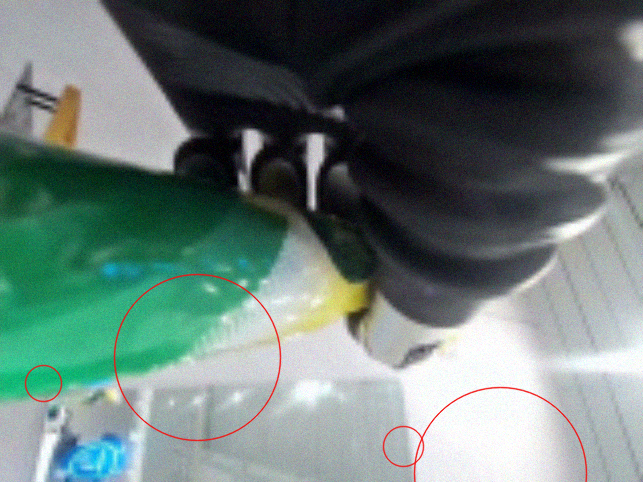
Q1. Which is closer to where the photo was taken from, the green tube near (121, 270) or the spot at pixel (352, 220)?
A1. the green tube near (121, 270)

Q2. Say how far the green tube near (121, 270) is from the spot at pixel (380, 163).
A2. about 0.050 metres

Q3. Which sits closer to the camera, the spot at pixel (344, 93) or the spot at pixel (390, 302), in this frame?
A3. the spot at pixel (344, 93)

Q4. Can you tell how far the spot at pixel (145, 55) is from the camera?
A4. about 0.067 metres

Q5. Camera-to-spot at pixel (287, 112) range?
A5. about 0.079 metres

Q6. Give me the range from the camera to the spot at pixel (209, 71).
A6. about 0.068 metres

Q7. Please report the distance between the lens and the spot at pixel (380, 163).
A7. about 0.063 metres

